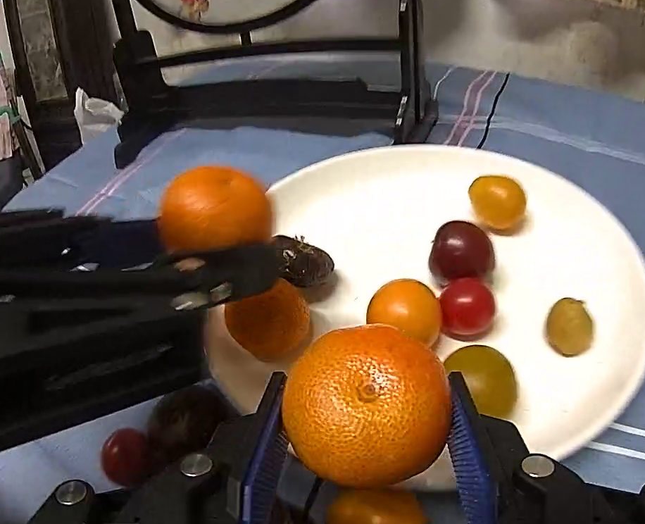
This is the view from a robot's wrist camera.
How far back from the lens is the green plum at pixel x=481, y=379, in millimeters?
Answer:
Around 160 mm
Tell me the distance from the viewpoint to the olive fruit at pixel x=569, y=325. [millimeters]
Answer:
Around 188 mm
what depth is the red tomato at pixel x=467, y=307 at
[millimeters]
Answer:
Around 205 mm
does the yellow-orange tomato at pixel x=497, y=203 sit further than 370 mm away from the lens
Answer:
No
Compare the depth of the surface at x=608, y=56 and the dark plum at pixel x=462, y=251. Which is farther?
Answer:
The surface at x=608, y=56
Please tell me the depth of the orange tomato at pixel x=405, y=313 as seen from the camera. [millimeters]
Answer:
Around 198 mm
What's the distance between the orange tomato at pixel x=405, y=313 and the green plum at pixel x=481, y=379, in millimeters?
Answer:
Around 51 mm
